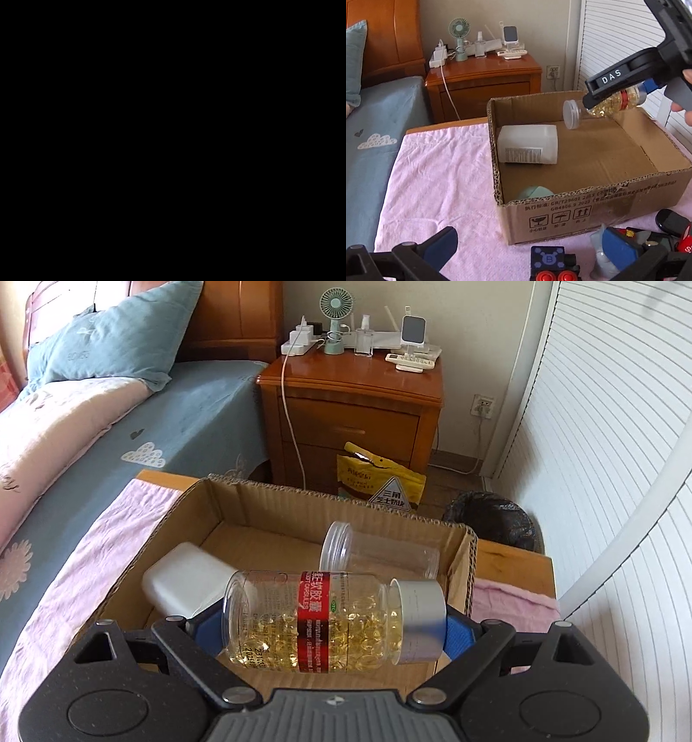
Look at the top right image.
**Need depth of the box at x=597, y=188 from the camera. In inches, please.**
8.8 in

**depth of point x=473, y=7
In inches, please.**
42.6 in

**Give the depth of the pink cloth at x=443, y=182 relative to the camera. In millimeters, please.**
345 mm

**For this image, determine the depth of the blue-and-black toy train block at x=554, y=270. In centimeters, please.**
20.5 cm

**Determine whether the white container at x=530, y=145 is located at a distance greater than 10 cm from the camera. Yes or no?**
yes

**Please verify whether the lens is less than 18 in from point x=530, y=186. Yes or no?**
yes

